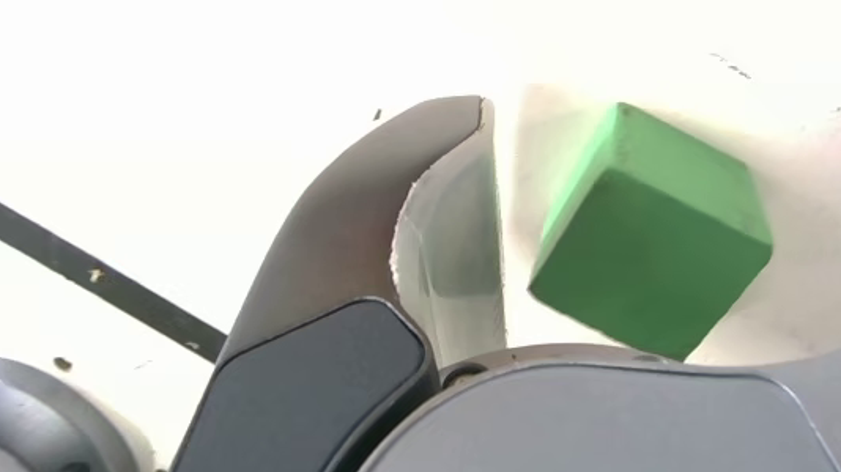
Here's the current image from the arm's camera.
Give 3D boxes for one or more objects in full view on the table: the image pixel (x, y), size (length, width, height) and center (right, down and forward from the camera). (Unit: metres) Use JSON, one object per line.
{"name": "green cube", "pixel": [657, 232], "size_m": [0.042, 0.038, 0.043], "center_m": [0.053, -0.005, 0.144]}

